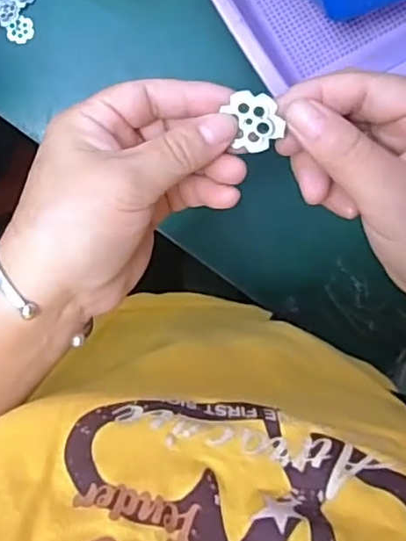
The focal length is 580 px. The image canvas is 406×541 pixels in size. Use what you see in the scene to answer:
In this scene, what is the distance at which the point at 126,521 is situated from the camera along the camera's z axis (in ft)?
0.625

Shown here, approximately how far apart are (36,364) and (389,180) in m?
0.159

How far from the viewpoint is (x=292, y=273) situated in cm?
52.4

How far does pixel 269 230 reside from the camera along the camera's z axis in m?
0.517

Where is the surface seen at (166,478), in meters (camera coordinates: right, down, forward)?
(-0.014, 0.063, 0.207)

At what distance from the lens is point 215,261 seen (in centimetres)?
52.3

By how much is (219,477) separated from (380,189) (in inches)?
4.55

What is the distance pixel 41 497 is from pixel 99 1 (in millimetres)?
421

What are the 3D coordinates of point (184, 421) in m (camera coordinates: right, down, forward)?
(-0.009, 0.051, 0.229)

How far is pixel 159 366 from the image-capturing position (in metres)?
0.288

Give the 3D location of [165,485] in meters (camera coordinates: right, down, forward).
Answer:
(-0.014, 0.064, 0.205)

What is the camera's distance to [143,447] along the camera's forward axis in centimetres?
21.3

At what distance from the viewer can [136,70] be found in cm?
49.7

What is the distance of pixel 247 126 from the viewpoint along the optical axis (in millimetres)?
241

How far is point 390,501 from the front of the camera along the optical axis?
21.5cm
